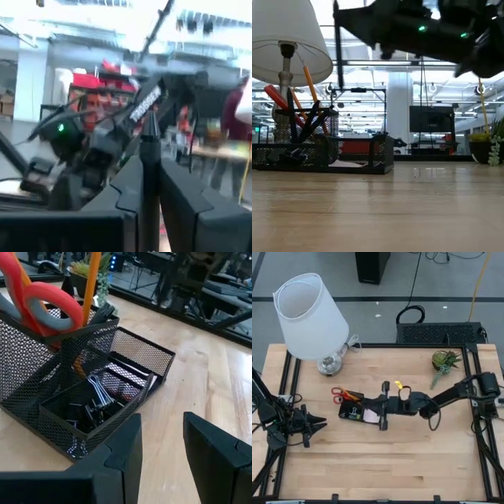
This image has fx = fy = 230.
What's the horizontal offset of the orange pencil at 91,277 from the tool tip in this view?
5.0 cm left

